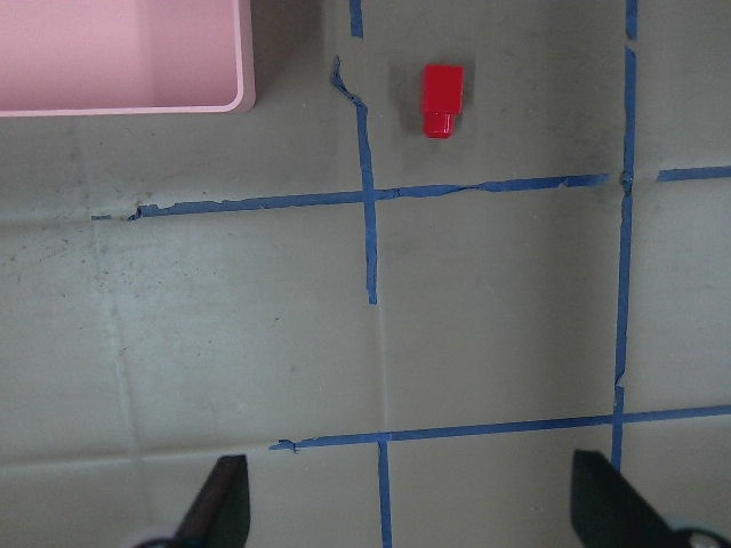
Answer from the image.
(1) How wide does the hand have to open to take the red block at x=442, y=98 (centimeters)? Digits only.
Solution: 3.3
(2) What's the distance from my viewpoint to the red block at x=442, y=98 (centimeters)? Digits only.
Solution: 43.6
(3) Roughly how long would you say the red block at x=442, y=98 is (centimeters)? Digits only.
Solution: 5.9
